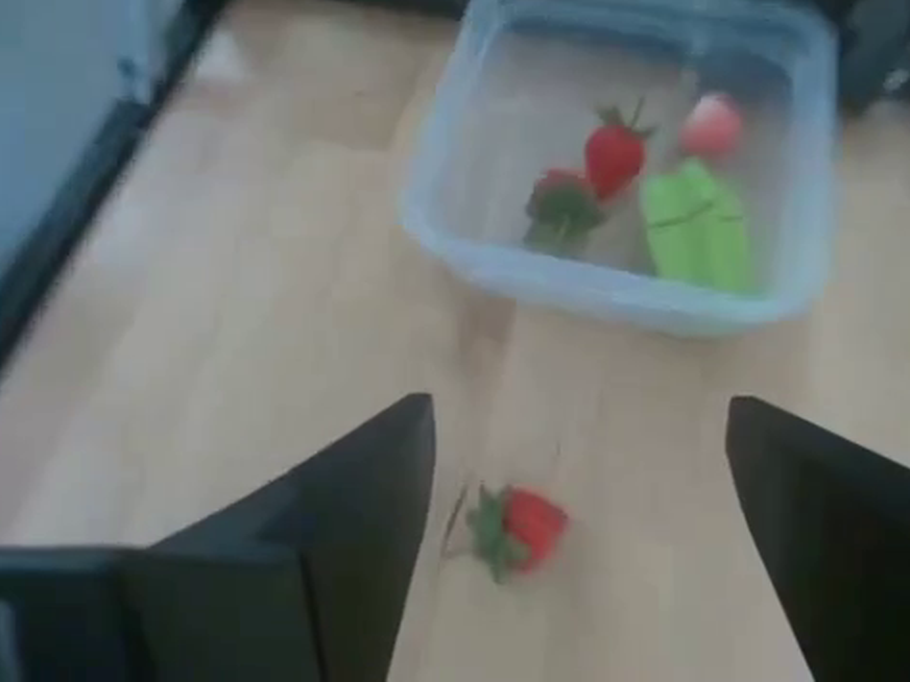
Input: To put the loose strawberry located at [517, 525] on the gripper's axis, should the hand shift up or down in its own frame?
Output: down
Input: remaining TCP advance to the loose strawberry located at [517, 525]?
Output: 4.8 inches
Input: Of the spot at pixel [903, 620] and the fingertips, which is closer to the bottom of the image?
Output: the spot at pixel [903, 620]
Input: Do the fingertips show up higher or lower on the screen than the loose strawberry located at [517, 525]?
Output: higher
